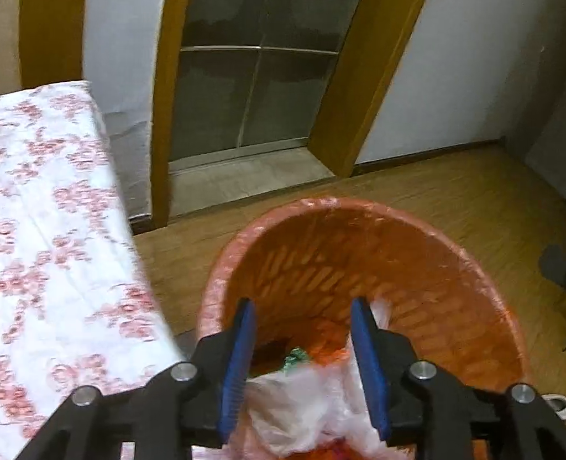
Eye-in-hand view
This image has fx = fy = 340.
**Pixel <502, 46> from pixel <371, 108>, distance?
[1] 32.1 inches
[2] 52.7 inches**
2

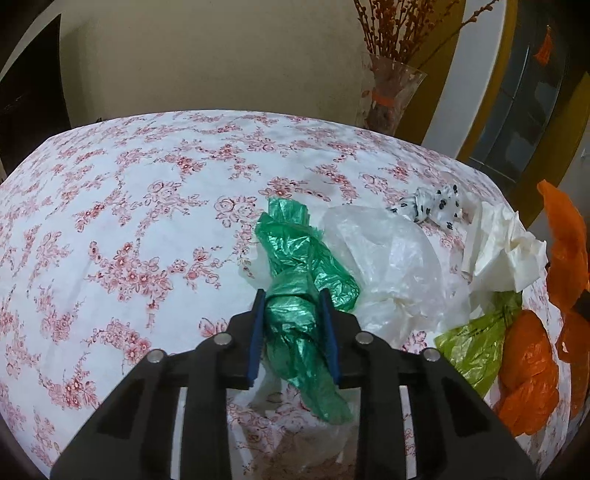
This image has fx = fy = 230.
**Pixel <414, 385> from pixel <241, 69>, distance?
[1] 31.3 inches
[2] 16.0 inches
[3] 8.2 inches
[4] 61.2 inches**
1

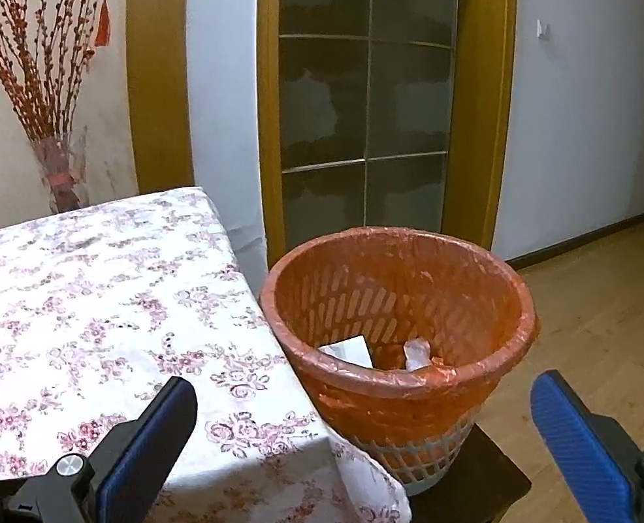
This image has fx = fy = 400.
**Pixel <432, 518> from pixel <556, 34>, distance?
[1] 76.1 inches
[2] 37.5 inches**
1

